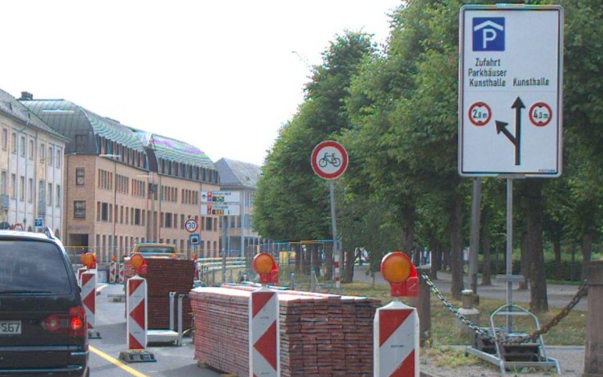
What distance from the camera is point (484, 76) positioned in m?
14.6

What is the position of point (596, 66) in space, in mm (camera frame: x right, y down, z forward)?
(5072, -2007, 20571)

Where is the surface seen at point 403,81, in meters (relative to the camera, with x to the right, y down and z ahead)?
(3.02, -3.05, 34.95)

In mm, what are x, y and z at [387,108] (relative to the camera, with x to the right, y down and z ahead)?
(2543, -2265, 34663)

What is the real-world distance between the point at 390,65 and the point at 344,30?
2207cm

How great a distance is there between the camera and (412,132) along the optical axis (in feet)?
93.1

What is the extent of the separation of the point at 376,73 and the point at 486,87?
68.7 ft

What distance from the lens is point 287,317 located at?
11454mm

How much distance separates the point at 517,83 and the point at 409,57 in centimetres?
2044

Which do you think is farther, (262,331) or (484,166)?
(484,166)

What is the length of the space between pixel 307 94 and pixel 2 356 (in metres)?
49.0

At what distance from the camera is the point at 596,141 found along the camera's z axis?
21907 mm

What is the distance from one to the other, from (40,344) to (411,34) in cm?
2629

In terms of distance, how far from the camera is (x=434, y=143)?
28.2 metres

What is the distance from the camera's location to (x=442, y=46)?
29166 millimetres

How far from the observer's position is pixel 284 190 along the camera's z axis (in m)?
62.9

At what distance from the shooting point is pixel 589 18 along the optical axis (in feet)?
69.3

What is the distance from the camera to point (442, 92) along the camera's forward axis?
28033mm

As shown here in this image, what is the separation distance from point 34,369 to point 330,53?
4854cm
